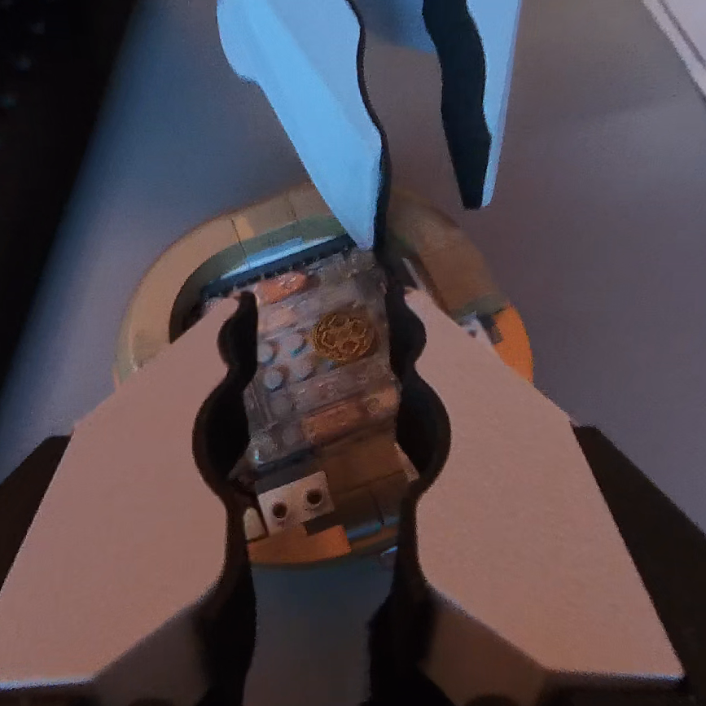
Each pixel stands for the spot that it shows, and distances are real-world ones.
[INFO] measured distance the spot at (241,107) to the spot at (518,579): 24.5 cm.
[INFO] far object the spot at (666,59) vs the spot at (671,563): The spot at (666,59).
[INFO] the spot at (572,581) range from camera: 7.4 cm.
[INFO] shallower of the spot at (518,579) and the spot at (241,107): The spot at (518,579).
